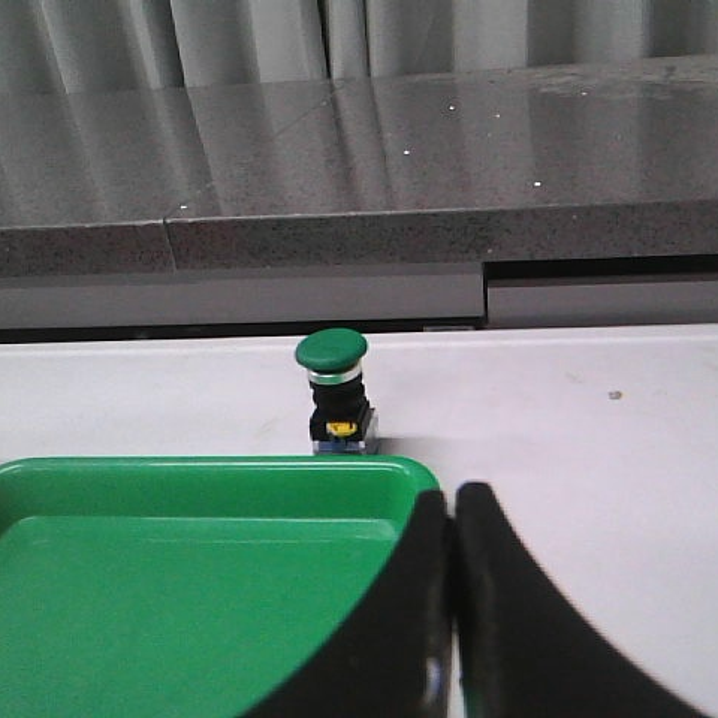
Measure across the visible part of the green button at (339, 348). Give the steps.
True size ≈ 3.7 cm
Edge pixels: (296, 355), (367, 345)
Apparent size = √((367 - 296)² + (355 - 345)²) = 72 px
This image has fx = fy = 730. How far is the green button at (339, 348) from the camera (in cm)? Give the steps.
Depth = focal length · true size / apparent size = 730 · 3.7 / 72 = 37.5 cm
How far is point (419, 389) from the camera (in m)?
0.49
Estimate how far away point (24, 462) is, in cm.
40.1
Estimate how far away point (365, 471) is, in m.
0.38
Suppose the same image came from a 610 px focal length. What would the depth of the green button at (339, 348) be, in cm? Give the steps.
Depth = focal length · true size / apparent size = 610 · 3.7 / 72 = 31.3 cm
